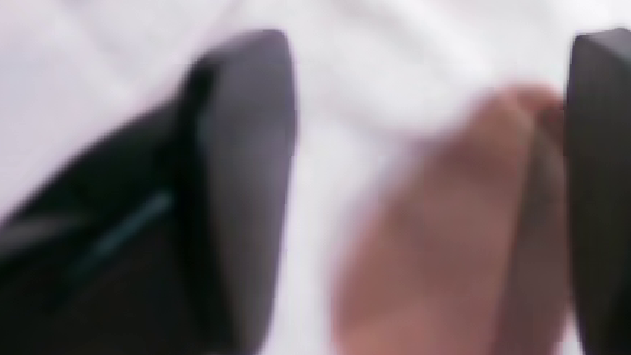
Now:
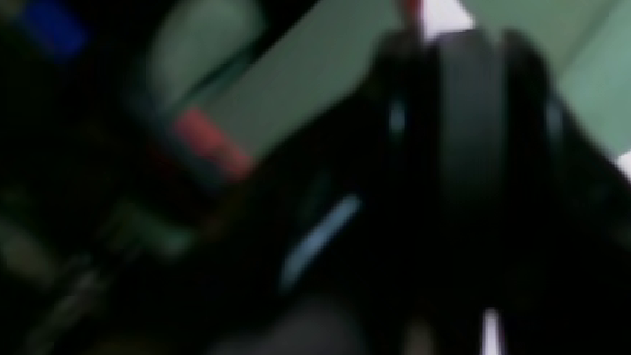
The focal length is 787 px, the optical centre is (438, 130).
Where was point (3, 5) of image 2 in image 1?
out of view
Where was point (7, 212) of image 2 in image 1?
out of view
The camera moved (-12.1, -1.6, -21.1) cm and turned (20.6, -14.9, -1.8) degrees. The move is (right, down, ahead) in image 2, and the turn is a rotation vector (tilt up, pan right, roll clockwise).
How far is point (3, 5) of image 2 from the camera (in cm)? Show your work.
Same point in image 1: out of view, so can't triangulate
Depth by eye ≈ 81.5 cm
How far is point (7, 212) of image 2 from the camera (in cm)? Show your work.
Same point in image 1: out of view, so can't triangulate
Depth by eye ≈ 111.1 cm
